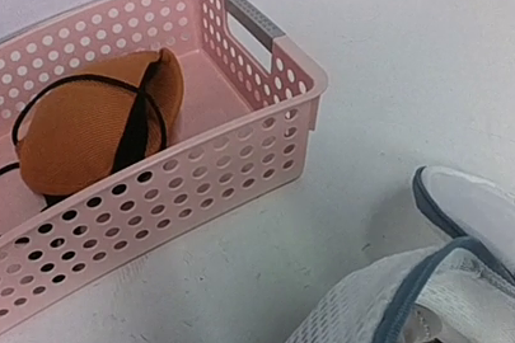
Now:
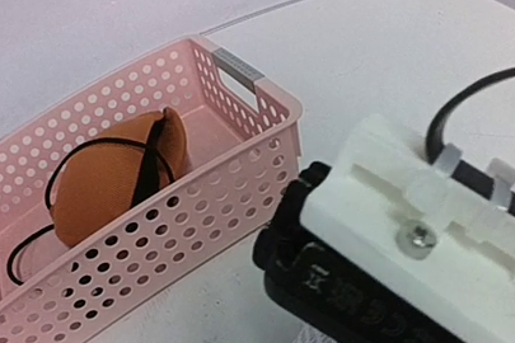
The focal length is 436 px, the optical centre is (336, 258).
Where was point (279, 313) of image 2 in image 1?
[268, 299]
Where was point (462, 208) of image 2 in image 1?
moved
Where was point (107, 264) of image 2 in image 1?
[84, 227]
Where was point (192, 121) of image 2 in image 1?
[186, 66]
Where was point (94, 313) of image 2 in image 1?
[62, 277]
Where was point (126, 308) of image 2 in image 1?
[97, 273]
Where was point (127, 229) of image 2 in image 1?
[114, 191]
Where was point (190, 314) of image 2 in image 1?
[169, 288]
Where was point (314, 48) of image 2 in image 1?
[325, 8]
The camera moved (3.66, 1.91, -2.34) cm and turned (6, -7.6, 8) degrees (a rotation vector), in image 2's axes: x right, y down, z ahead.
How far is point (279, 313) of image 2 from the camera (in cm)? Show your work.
Same point in image 1: (268, 299)
Lens distortion: small
Without the rotation = (268, 299) rotated by (-6, 7.6, -8) degrees = (335, 350)
Disparity in x = 335 - 279 = 56 px
Pixels from centre = 335 - 336 = -1 px
Depth = (focal length * move right - pixels from centre * move ahead) / disparity = (436 * 3.66 - (-1) * (-2.34)) / 56 = (1595.76 - 2.34) / 56 = 1593.42 / 56 = 28.5 cm
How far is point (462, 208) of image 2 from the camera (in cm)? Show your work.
Same point in image 1: it moved, so can't triangulate
Depth by eye: about 7.5 cm
